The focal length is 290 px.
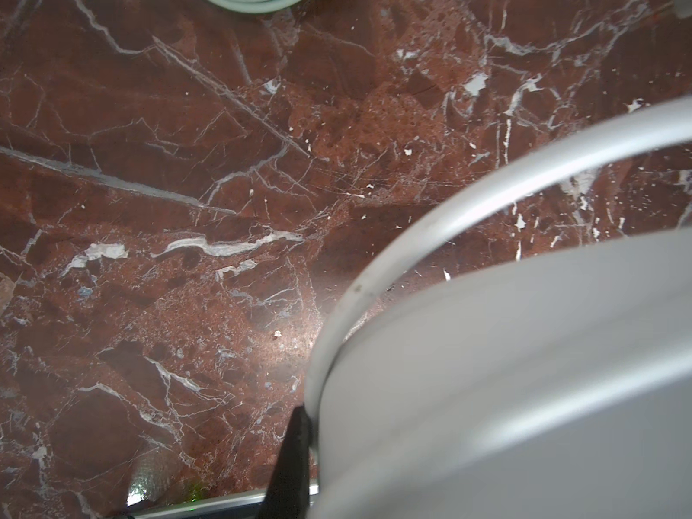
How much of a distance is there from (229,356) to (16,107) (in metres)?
0.242

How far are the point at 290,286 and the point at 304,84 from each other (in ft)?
0.518

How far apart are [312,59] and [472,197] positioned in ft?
0.733

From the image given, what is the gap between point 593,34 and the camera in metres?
0.275

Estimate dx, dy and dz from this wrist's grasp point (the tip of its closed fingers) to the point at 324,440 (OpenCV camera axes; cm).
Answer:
(0.4, -0.7, -2.0)

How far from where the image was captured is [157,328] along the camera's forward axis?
0.785 feet

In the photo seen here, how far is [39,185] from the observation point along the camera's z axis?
0.204m

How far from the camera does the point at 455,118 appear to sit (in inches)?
10.33

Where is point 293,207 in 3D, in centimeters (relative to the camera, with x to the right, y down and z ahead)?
(-4.6, -4.1, 24.6)

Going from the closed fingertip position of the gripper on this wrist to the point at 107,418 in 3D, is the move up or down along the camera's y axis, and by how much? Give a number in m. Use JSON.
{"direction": "down", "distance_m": 0.083}

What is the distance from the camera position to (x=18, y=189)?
0.202m

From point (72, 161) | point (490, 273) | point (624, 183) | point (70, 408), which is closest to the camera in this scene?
point (490, 273)

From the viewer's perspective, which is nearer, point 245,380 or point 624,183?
point 245,380

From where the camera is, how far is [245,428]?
0.888 feet

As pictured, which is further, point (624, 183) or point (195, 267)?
point (624, 183)

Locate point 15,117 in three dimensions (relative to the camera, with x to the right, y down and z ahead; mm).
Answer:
(-248, -100, 194)

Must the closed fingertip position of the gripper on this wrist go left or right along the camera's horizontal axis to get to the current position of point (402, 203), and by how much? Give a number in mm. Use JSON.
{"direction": "right", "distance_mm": 59}

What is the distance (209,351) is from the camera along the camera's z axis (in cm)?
25.2

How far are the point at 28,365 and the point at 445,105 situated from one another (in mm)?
412

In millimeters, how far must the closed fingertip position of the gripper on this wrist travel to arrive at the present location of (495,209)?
79

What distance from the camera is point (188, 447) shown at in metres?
0.263

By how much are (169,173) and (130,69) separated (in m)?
0.075

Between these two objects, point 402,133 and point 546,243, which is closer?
point 402,133

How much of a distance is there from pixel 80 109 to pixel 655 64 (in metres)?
0.494

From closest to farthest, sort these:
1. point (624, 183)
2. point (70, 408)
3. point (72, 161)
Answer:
point (72, 161), point (70, 408), point (624, 183)

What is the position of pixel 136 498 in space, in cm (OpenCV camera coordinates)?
(-20.1, 21.3, 26.0)

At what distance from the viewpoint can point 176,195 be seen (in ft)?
0.741
